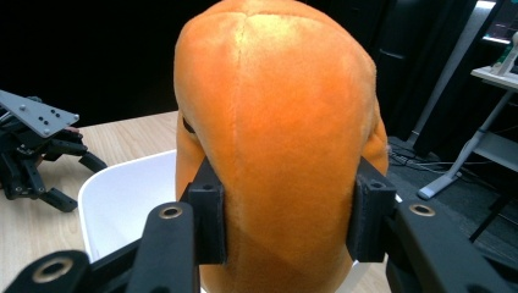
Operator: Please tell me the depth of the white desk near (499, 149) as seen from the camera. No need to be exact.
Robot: roughly 1.45m
